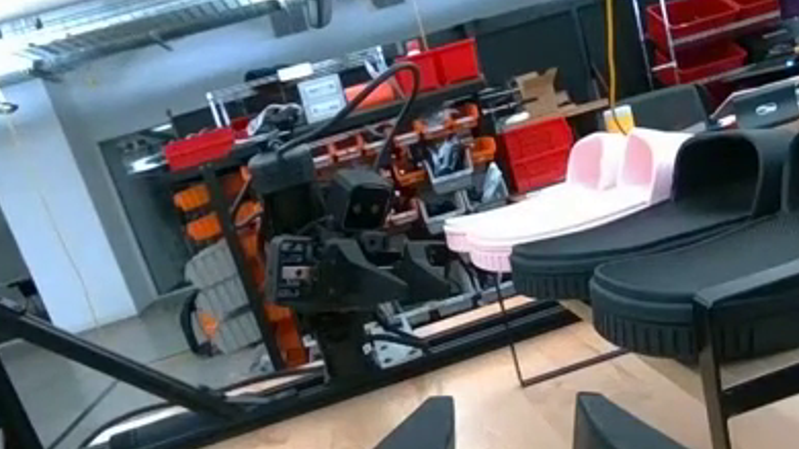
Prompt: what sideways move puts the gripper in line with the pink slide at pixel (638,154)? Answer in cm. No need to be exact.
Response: Right: 12 cm

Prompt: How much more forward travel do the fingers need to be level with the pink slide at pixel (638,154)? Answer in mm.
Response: ~373 mm

